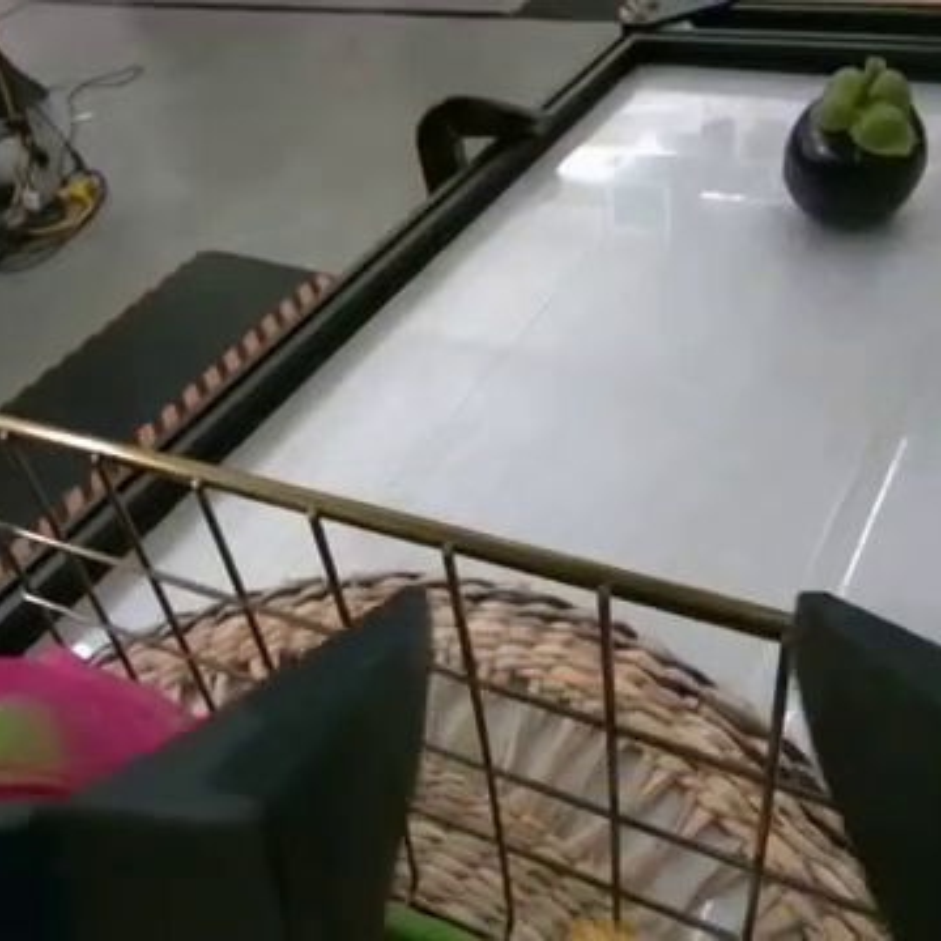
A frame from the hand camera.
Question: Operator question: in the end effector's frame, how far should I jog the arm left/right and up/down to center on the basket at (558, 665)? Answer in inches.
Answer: left by 0.2; down by 3.6

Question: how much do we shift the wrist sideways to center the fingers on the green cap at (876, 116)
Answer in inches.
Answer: right by 5.2

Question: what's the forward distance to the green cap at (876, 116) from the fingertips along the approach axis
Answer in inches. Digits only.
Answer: 11.5

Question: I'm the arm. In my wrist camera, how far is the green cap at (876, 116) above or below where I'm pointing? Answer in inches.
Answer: up by 3.1

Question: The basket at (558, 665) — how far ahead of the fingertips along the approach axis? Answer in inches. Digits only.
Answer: 5.3

